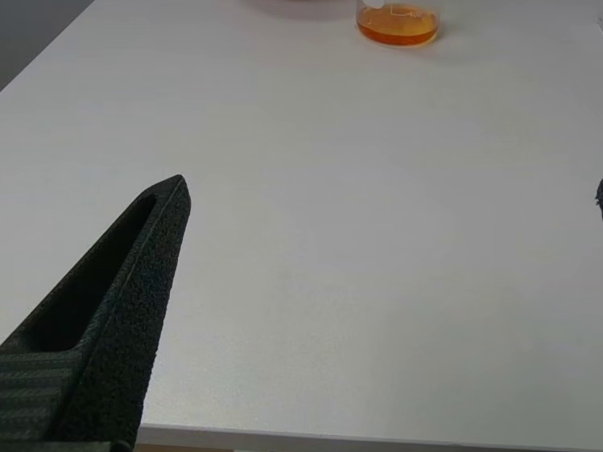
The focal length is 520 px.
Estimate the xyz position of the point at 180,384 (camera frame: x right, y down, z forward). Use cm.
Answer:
(-5.1, 6.8, 23.2)

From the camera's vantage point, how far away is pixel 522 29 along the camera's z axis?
1.487 ft

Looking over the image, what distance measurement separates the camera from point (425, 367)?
231 millimetres

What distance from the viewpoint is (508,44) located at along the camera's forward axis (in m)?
0.43

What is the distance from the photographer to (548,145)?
13.32 inches

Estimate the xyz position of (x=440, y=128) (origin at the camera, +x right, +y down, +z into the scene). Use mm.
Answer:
(98, -69, 355)

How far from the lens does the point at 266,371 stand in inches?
9.24

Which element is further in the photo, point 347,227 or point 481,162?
point 481,162

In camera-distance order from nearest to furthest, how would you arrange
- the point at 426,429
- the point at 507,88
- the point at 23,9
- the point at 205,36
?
the point at 426,429 < the point at 507,88 < the point at 205,36 < the point at 23,9

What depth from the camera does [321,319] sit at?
0.25 m

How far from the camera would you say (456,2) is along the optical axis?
50.1 centimetres

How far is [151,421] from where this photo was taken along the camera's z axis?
0.22 meters

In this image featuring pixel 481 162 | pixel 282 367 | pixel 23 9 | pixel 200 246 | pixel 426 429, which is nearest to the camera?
pixel 426 429

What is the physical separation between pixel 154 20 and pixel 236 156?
0.22 meters

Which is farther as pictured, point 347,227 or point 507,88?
point 507,88

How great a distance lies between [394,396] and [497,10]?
1.364 feet

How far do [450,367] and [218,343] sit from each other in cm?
10.6

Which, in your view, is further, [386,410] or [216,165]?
[216,165]

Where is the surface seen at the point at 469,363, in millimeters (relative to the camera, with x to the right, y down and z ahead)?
(77, 63, 231)

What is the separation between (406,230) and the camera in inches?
11.40

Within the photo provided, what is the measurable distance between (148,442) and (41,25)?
726 millimetres

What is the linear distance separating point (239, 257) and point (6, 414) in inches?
8.29

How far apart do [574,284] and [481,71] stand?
0.21 metres
